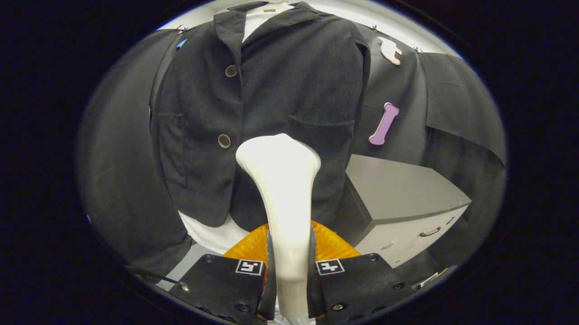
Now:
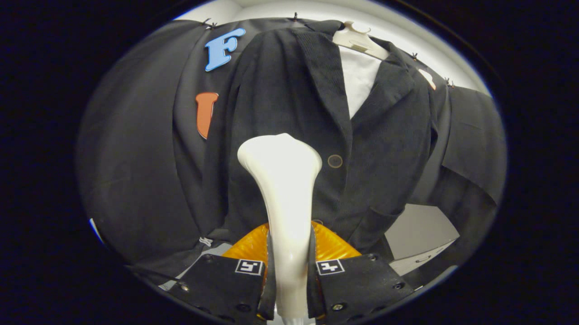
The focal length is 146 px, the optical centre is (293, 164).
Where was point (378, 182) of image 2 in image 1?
[285, 87]
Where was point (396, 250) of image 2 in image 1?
[369, 201]
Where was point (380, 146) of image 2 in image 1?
[277, 57]
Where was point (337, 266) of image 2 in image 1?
on the gripper
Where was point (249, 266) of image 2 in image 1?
on the gripper
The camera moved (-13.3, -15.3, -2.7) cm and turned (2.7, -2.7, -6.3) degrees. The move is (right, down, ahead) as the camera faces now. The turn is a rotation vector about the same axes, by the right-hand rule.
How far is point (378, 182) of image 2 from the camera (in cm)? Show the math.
In image 1: (285, 87)
Lens distortion: too large to triangulate
Estimated depth ≈ 21.6 cm
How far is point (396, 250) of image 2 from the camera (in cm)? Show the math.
In image 1: (369, 201)
Lens distortion: too large to triangulate
Estimated depth ≈ 22.4 cm
